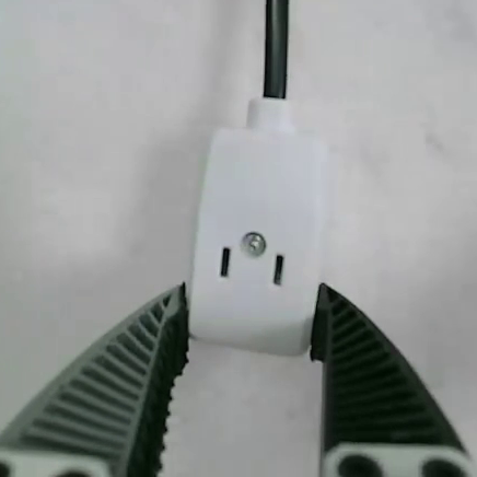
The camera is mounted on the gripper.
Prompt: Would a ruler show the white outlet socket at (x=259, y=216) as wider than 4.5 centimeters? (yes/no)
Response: No

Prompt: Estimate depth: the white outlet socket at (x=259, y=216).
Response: Roughly 10.6 centimeters

